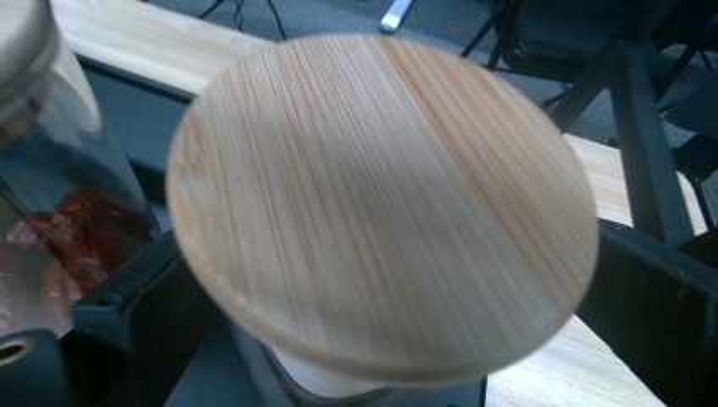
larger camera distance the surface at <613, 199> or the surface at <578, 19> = the surface at <578, 19>
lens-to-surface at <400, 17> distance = 1.797 m
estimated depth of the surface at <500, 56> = 0.974 m
